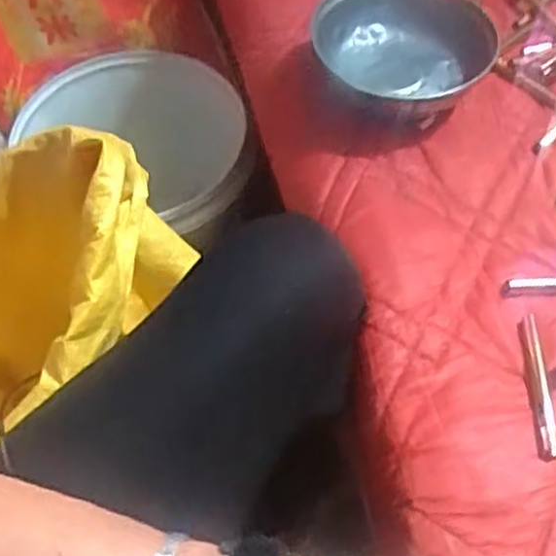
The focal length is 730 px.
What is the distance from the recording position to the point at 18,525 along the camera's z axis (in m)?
0.327

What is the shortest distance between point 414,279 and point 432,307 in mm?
23

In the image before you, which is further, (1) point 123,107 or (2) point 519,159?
(1) point 123,107

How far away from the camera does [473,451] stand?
16.62 inches

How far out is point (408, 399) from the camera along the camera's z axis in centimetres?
44.3

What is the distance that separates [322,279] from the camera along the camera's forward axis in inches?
18.52

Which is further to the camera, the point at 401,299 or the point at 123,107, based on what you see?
the point at 123,107

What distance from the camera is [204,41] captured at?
38.18 inches

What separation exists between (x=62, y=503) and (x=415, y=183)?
32.1 cm

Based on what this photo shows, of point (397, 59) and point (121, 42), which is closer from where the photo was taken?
point (397, 59)

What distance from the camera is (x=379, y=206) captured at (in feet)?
1.706

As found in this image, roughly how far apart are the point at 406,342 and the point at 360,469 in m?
0.082

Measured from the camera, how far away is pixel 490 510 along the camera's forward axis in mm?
405

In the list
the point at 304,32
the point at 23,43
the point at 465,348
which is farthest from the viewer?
the point at 23,43

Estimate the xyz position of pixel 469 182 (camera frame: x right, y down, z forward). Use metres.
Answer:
(0.141, -0.071, 0.529)

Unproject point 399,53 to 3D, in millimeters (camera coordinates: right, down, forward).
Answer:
(103, -191, 606)

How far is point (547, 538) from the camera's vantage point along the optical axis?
1.300 feet

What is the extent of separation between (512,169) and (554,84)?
0.304 ft

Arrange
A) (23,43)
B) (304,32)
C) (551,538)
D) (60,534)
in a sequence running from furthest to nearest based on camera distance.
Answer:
(23,43) → (304,32) → (551,538) → (60,534)

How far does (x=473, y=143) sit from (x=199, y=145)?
1.678 ft

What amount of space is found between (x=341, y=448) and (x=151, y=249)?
0.799ft

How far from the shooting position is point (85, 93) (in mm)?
920

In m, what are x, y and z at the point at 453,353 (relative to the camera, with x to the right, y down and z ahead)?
(0.109, 0.046, 0.456)
